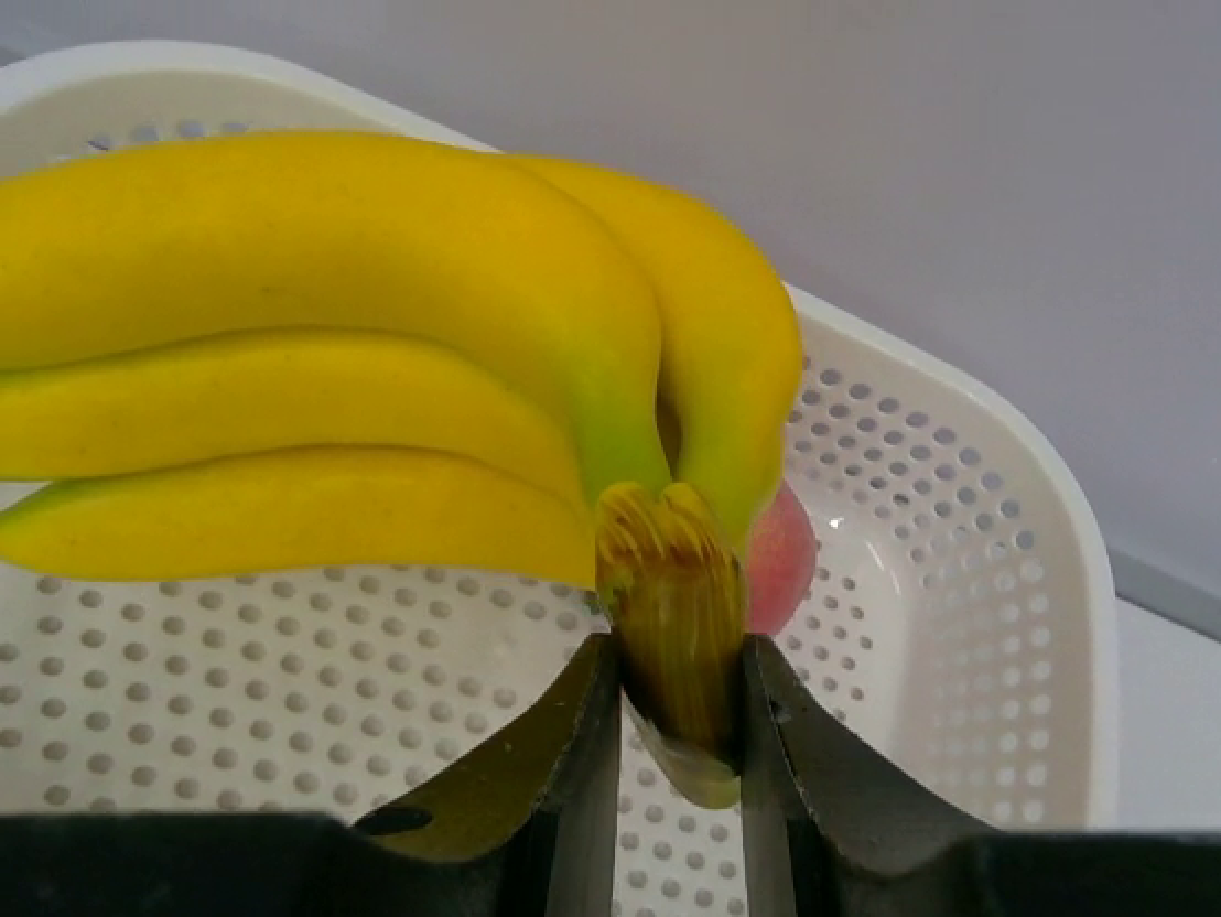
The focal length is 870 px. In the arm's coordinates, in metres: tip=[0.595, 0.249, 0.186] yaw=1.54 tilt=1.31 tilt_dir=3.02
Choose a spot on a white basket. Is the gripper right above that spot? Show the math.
White basket: at (953, 629)
Going straight down, the gripper lands at: (683, 653)
Error right in the image ≈ 0.149 m
Error up in the image ≈ 0.060 m
Image right, in the arm's axes = (cos(yaw), sin(yaw)) = (cos(1.54), sin(1.54)) = (0.031, 1.000)
Image up, in the arm's axes = (-sin(yaw), cos(yaw)) = (-1.000, 0.031)
Move = error right × image right + error up × image up = 0.149 × (0.031, 1.000) + 0.060 × (-1.000, 0.031) = (-0.055, 0.151) m
Target = tip + move = (0.595, 0.249) + (-0.055, 0.151) = (0.540, 0.400) m
Length of the move = √((-0.055)² + 0.151²) = 0.161 m
Lined up (within 0.02 m)? 0.161 ≥ 0.02, so no
